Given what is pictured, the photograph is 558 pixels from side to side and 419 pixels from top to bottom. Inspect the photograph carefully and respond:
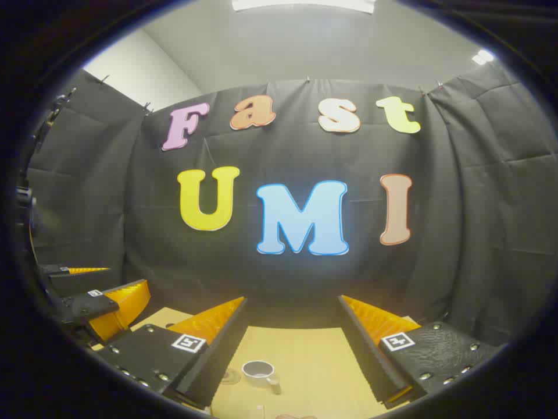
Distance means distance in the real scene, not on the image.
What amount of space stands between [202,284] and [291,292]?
16.40 inches

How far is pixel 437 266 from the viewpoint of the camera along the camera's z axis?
552mm

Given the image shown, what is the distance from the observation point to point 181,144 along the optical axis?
90.1 centimetres

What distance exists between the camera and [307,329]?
64.9 cm

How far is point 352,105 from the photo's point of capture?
88.6 cm

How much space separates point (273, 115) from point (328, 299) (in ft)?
3.398

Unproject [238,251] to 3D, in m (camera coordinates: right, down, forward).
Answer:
(-0.171, 0.196, 0.755)

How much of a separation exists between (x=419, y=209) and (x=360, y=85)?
1.004 metres

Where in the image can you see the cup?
(259,371)

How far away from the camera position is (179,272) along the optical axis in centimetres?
78.6

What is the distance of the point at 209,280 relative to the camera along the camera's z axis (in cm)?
75.8

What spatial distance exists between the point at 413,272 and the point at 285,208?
2.066ft

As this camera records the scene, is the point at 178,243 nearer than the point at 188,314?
No

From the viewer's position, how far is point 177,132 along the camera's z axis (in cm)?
93.1

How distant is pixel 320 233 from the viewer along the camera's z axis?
0.684 m

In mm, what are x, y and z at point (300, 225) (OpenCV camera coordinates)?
(82, 69, 702)

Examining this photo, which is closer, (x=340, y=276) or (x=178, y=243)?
(x=340, y=276)

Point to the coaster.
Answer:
[230,377]

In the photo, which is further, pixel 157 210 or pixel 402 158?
pixel 157 210
